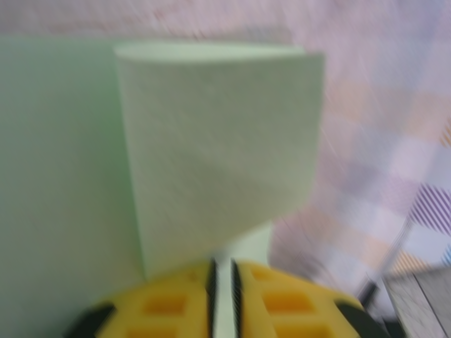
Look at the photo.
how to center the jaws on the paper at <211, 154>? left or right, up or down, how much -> 0.004 m left, 0.044 m up.
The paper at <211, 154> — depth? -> 0.073 m.
